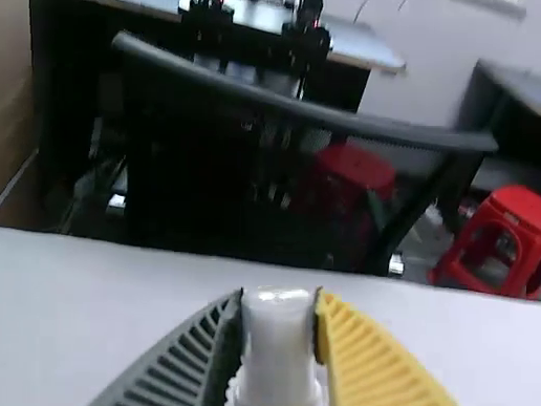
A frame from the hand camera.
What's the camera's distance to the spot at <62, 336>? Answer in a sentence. The camera depth at the spot at <62, 336> is 452 mm.
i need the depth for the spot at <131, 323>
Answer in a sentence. The camera's distance to the spot at <131, 323> comes out to 480 mm.
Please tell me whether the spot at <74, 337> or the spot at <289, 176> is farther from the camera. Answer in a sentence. As for the spot at <74, 337> and the spot at <289, 176>, the farther away is the spot at <289, 176>.
